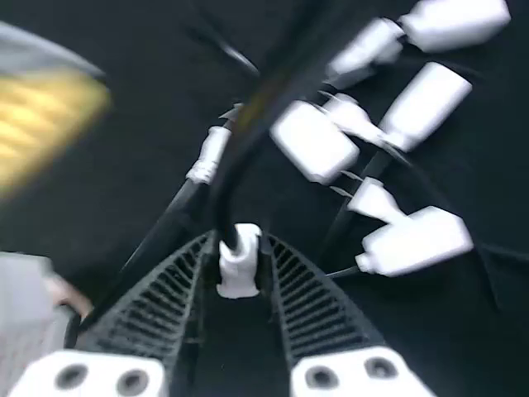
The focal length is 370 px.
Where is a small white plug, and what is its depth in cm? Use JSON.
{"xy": [238, 266], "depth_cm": 12.0}
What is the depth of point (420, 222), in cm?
22.4
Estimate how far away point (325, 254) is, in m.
0.237
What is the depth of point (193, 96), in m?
0.276
